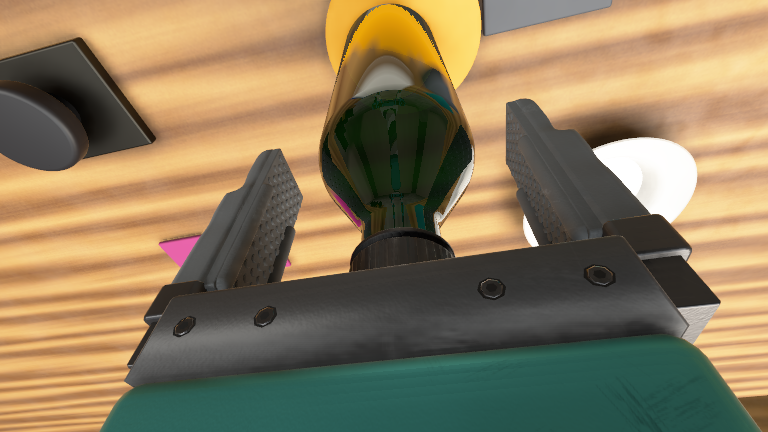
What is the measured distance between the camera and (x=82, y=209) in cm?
35.6

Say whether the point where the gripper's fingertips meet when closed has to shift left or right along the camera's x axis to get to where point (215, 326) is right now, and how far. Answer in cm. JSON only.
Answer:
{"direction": "left", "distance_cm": 3.8}

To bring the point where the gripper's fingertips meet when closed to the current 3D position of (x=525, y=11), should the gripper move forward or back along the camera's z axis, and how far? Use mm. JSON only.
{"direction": "forward", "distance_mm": 84}

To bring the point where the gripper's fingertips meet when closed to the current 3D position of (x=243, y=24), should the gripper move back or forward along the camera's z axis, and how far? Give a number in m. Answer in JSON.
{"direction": "forward", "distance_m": 0.092}

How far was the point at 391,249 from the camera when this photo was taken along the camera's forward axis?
8.9 centimetres

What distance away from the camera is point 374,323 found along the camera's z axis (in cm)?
6.1

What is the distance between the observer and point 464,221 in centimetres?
37.3

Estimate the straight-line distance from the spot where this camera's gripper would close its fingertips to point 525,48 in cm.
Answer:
17.5

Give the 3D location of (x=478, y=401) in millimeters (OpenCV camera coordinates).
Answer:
(13, 25, 47)

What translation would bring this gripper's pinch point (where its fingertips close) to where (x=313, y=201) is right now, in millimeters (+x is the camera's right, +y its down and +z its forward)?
(-77, 12, 201)

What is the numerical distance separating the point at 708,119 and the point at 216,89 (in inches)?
16.29

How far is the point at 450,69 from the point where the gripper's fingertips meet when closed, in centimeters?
14.2

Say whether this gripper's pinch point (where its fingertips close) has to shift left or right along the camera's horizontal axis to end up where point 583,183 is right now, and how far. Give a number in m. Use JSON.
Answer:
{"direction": "right", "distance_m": 0.047}

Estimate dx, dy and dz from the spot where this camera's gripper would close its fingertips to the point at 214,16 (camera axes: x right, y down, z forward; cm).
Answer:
(-12.3, -11.2, 8.9)

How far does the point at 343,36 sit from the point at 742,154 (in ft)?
1.235

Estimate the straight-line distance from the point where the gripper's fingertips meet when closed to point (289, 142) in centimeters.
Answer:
18.3

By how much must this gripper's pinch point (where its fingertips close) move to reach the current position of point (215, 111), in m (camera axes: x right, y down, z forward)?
(-0.145, -0.060, 0.135)

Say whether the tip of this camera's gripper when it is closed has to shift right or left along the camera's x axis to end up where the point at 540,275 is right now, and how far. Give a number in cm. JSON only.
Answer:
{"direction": "right", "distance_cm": 2.3}

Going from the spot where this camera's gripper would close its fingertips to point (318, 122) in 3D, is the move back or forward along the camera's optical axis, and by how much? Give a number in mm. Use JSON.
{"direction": "forward", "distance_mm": 143}

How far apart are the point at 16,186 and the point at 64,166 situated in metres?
0.131
